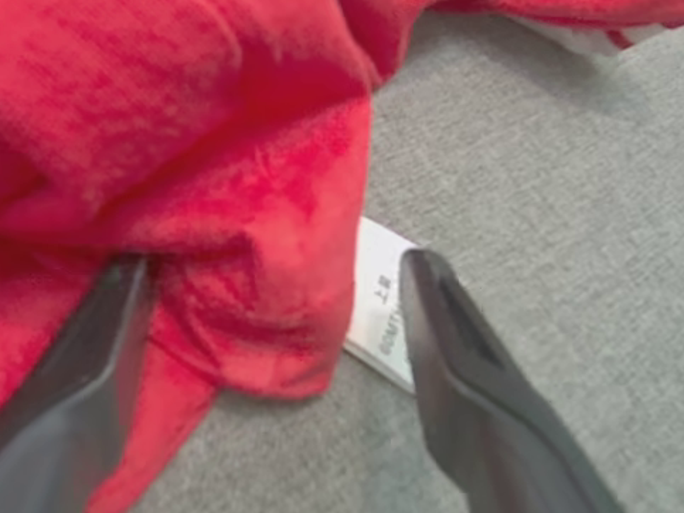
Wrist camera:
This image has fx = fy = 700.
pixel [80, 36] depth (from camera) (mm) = 64
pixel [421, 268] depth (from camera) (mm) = 101
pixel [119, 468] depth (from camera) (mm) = 86
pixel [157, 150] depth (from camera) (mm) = 78
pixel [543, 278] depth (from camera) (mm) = 145
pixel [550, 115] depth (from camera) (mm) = 176
